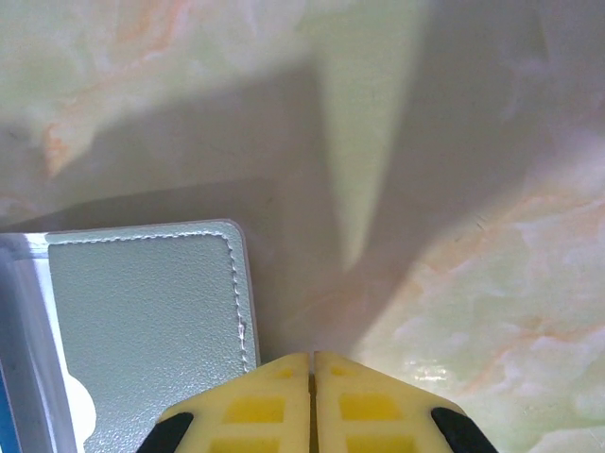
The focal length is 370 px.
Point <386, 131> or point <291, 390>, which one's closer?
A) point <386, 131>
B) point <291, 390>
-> B) point <291, 390>
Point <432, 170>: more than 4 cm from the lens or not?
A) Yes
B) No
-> A) Yes
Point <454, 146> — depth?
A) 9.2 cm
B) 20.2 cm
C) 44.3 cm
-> A) 9.2 cm
